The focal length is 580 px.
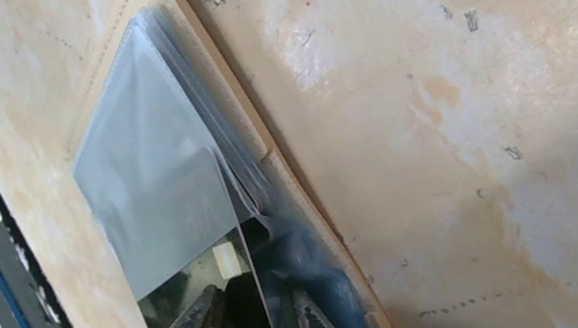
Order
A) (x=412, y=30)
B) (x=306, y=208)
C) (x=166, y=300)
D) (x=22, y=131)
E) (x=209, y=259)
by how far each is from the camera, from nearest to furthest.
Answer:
(x=412, y=30) < (x=306, y=208) < (x=209, y=259) < (x=166, y=300) < (x=22, y=131)

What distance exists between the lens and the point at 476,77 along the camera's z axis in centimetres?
9.8

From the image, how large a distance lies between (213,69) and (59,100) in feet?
0.35

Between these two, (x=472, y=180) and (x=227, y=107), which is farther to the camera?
(x=227, y=107)

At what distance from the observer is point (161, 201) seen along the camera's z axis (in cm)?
16.3

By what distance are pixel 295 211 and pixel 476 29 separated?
0.06 m

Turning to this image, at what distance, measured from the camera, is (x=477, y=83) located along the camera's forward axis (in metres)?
0.10

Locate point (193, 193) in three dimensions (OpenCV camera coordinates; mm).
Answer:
(-25, 8, 150)

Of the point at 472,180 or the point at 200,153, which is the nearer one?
the point at 472,180

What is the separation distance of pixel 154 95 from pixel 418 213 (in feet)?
0.24

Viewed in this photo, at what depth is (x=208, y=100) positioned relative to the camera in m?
0.14

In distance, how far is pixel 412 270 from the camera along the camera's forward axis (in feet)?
0.39

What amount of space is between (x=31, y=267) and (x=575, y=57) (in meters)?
0.31

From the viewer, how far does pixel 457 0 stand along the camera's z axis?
96mm

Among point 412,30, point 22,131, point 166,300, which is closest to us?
point 412,30

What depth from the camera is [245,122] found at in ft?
0.44

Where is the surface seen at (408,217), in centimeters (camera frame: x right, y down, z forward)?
(2.4, 1.1, 11.7)

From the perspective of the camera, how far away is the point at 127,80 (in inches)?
6.12

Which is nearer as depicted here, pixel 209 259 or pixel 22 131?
pixel 209 259

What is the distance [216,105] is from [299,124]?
0.87 inches

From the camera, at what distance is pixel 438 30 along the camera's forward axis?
10.0 centimetres

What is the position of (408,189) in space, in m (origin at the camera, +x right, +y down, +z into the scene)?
(0.023, 0.005, 0.114)

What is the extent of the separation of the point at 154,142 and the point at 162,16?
1.26 inches
